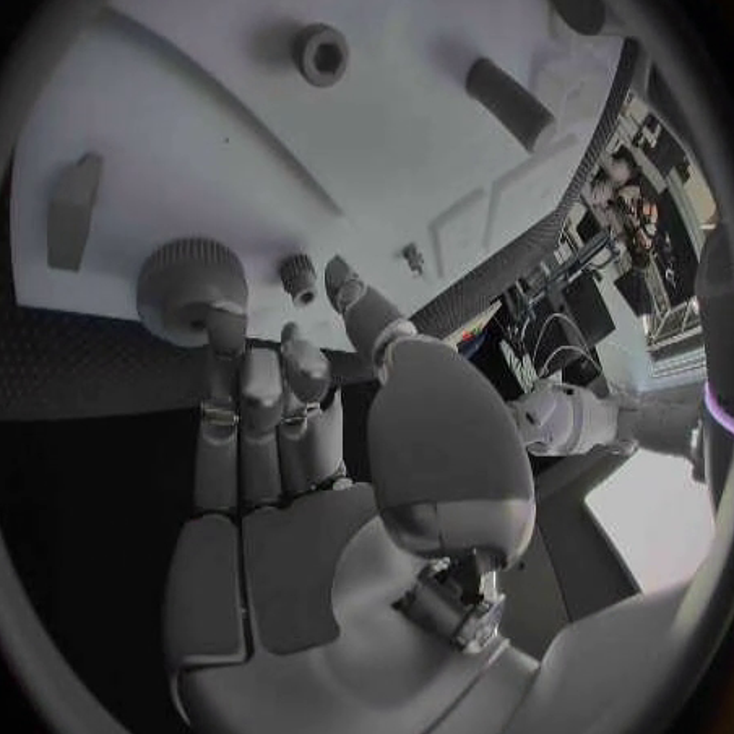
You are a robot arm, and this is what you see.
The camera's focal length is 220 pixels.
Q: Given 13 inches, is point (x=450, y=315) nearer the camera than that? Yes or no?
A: No.
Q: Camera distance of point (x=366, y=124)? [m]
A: 0.066 meters.
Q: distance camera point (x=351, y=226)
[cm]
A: 12.0 centimeters.
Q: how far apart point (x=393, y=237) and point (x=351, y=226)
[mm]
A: 41 millimeters.
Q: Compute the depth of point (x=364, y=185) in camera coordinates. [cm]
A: 9.5 centimeters.
